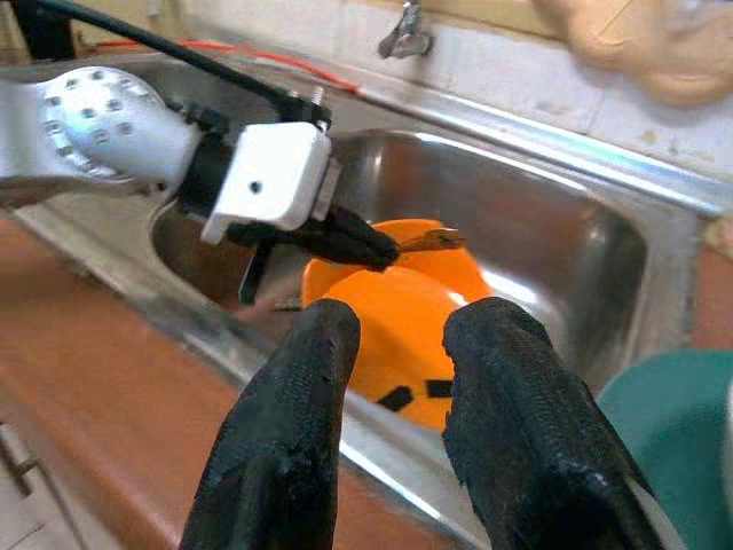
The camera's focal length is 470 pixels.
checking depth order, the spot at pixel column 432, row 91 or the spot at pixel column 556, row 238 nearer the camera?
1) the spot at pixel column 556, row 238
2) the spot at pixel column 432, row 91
1
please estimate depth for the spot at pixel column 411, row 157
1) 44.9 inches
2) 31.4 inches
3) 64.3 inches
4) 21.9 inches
4
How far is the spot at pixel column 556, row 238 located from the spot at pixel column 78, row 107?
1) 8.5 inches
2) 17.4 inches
2
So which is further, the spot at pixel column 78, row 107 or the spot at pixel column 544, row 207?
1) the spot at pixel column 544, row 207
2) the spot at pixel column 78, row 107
1
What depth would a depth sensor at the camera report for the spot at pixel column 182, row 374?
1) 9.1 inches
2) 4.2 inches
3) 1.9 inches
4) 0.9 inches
1
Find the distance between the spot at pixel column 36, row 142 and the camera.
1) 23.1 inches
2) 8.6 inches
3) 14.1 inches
2
